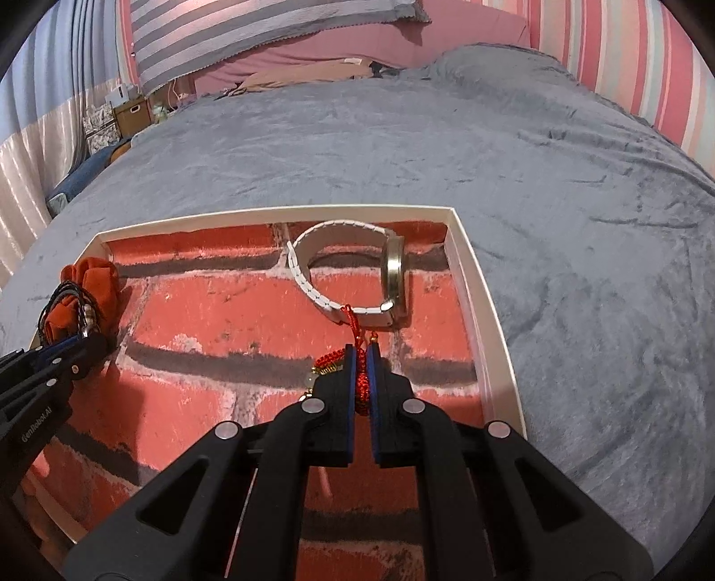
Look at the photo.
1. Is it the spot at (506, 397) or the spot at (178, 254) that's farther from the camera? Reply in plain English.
Comparing the spot at (178, 254) and the spot at (506, 397), the more distant object is the spot at (178, 254).
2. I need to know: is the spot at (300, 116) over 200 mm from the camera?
Yes.
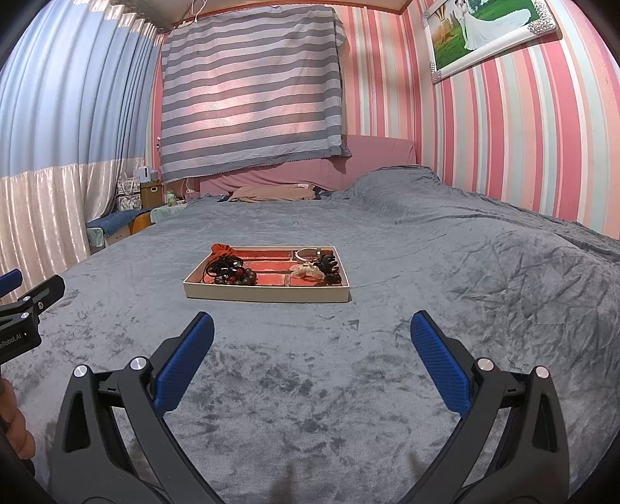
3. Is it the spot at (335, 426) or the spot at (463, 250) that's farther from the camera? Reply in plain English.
Comparing the spot at (463, 250) and the spot at (335, 426), the more distant object is the spot at (463, 250).
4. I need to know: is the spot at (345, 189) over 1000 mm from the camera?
Yes.
